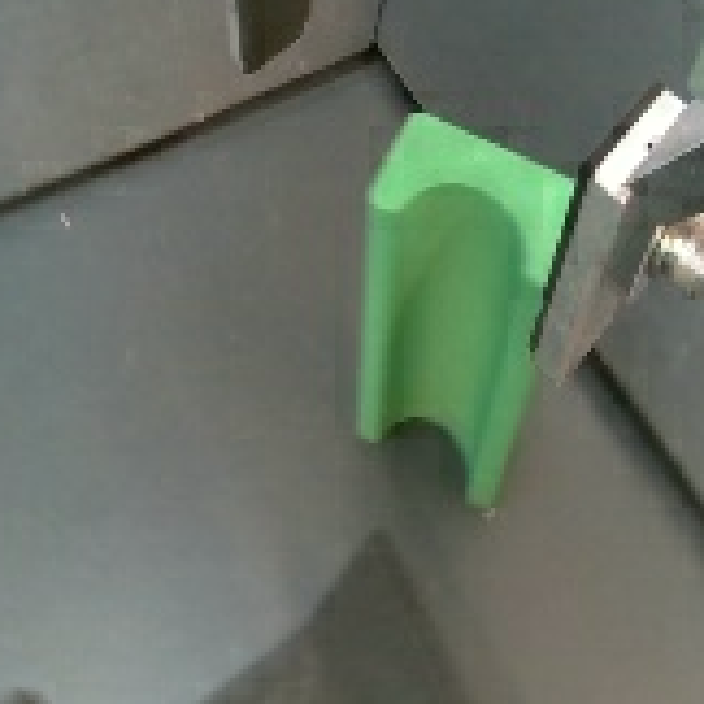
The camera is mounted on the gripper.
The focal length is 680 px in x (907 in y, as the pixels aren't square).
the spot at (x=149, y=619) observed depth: 24.5cm
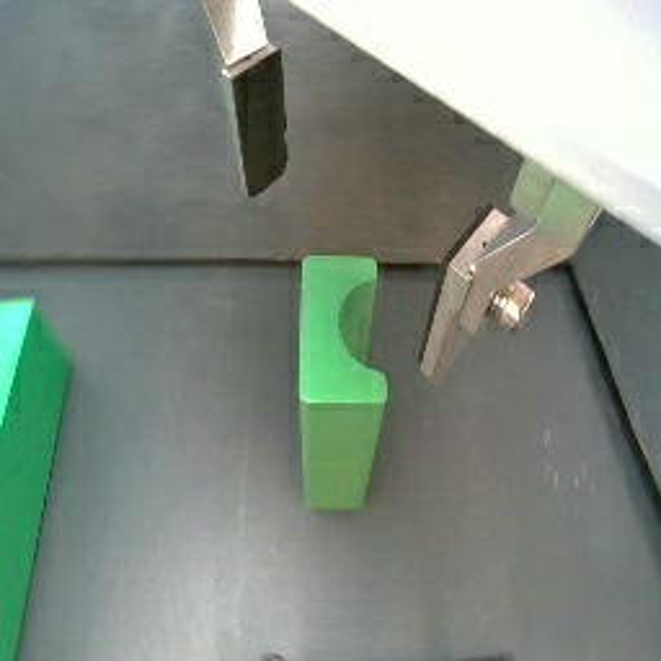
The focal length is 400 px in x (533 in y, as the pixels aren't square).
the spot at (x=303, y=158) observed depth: 30.4cm
